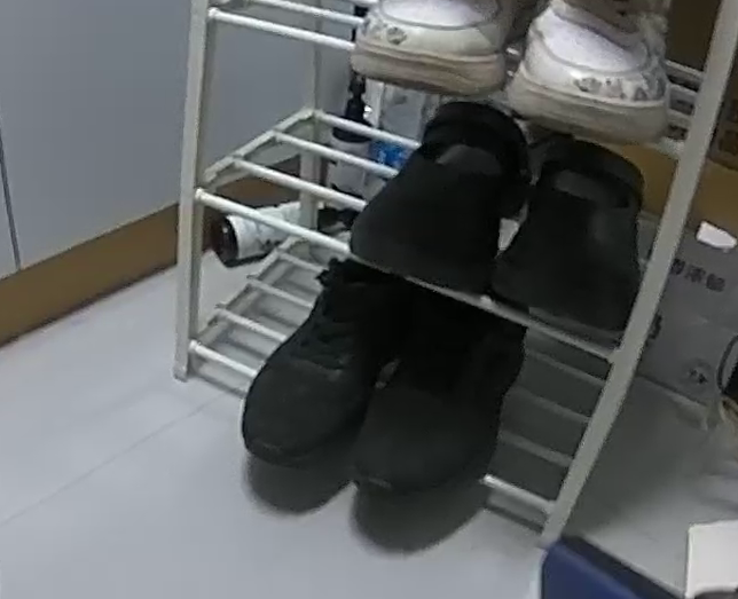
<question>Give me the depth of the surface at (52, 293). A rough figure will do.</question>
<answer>861 millimeters</answer>
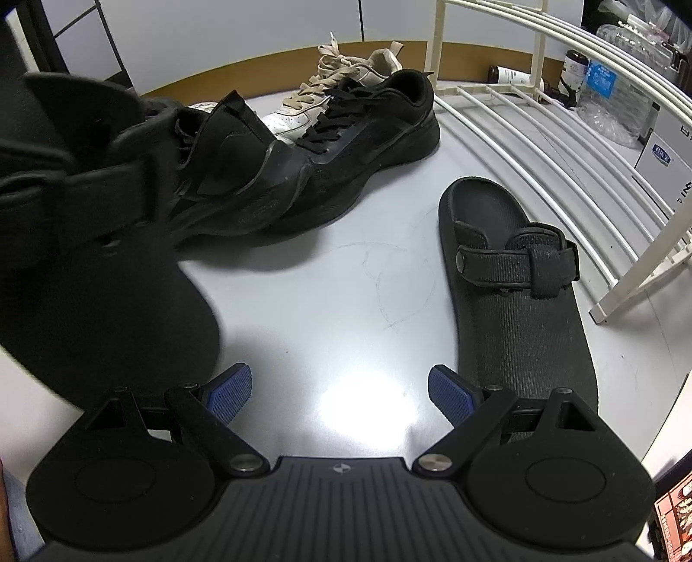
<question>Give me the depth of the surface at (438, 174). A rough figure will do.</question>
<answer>376 millimeters</answer>
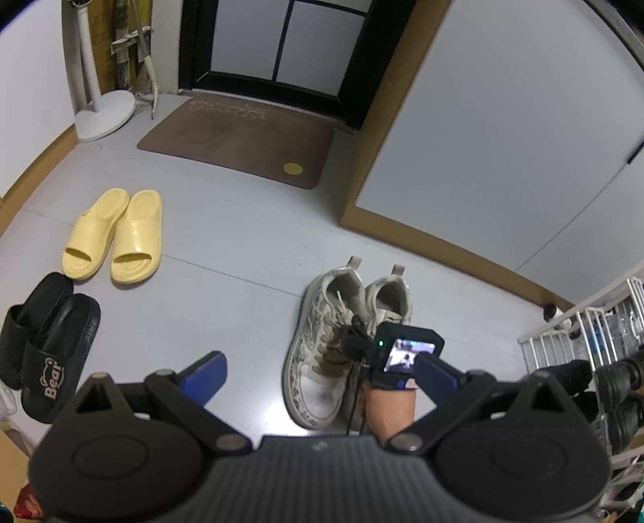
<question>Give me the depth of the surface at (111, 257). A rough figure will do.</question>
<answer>528 millimeters</answer>
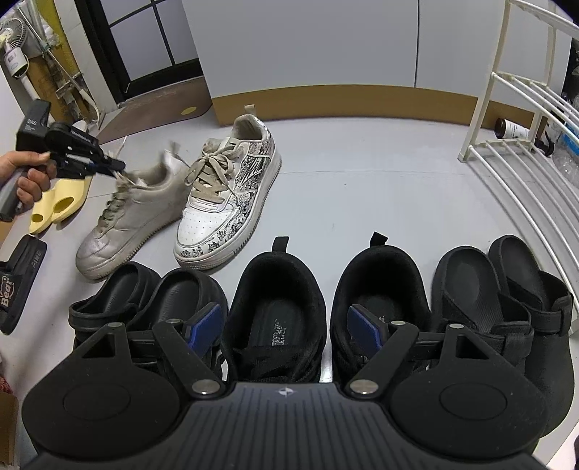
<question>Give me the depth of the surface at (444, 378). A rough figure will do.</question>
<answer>53 millimeters</answer>
